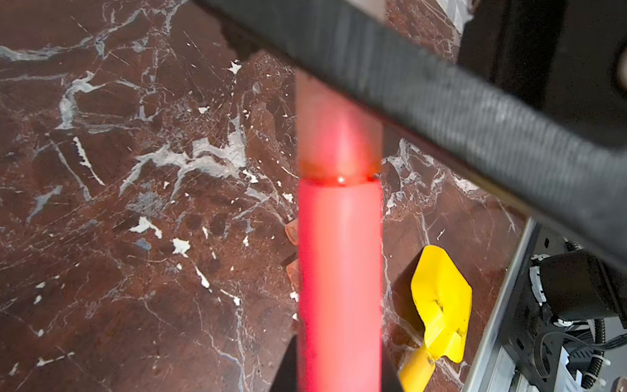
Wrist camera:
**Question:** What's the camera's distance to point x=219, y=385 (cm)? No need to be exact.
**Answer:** 21 centimetres.

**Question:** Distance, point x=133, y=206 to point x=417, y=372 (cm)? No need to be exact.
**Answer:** 21 centimetres.

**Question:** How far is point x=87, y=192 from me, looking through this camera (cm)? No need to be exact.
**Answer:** 21 centimetres.

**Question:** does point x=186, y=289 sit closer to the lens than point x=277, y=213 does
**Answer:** Yes.

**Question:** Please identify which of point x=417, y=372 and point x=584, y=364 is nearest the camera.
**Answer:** Point x=417, y=372.

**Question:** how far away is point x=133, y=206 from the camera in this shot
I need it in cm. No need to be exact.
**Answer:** 22 centimetres.

